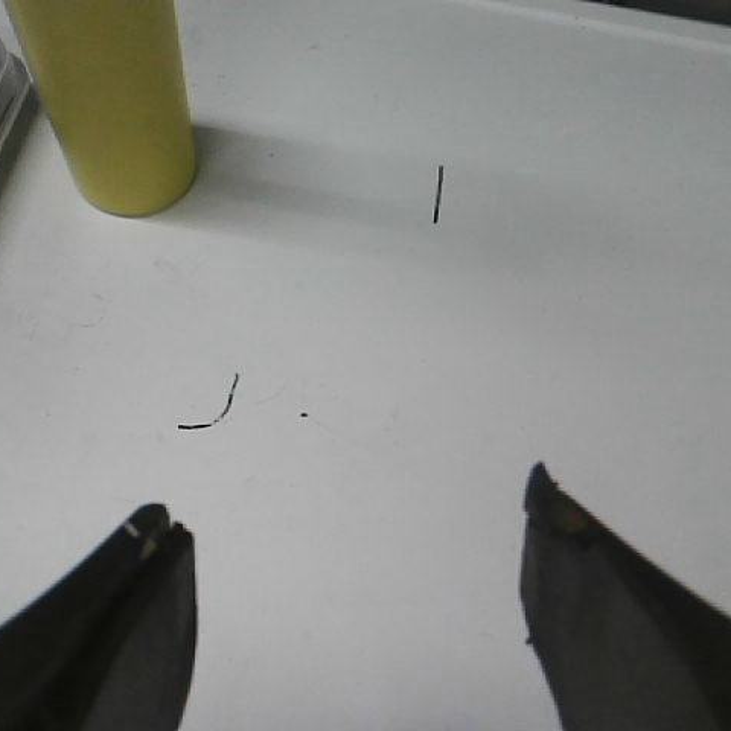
The gripper must shift which way to line up with the cup, left or right?

Confirmed: left.

How far in the gripper's pointing direction does the cup lie beyond the fingertips, in centimetres?

20.9 centimeters along the approach axis.

